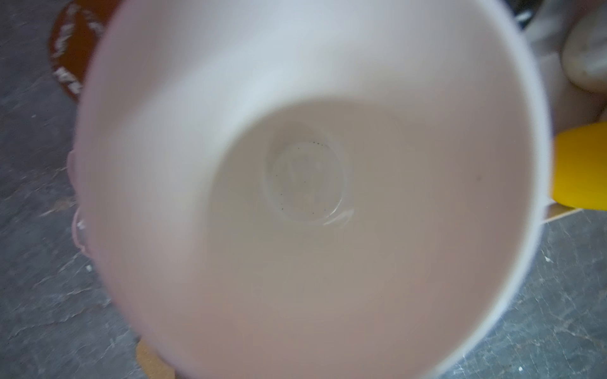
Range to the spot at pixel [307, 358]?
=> 6.4 centimeters
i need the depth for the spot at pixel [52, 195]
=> 21.5 centimeters
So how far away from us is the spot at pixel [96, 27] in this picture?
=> 20.1 centimeters
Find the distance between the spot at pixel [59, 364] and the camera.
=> 22.1 centimeters
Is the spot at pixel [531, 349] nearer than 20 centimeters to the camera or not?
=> no
